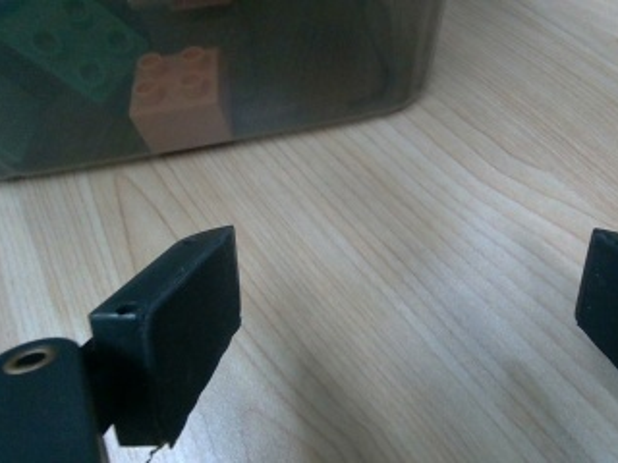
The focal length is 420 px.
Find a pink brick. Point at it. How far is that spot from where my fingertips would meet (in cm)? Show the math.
Where the fingertips would meet: pixel (399, 255), depth ≈ 11.2 cm
Pink brick: pixel (180, 110), depth ≈ 15.0 cm
Ahead = object depth − fingertip depth = 15.0 − 11.2 = 3.8 cm
Right of the fingertips ≈ -7.6 cm
Down from the fingertips ≈ -5.0 cm
Distance = √(ahead² + right² + down²) = √(3.8² + (-7.6)² + (-5.0)²) = 9.9 cm
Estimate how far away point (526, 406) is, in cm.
11.1
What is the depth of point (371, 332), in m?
0.123
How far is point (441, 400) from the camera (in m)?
0.112
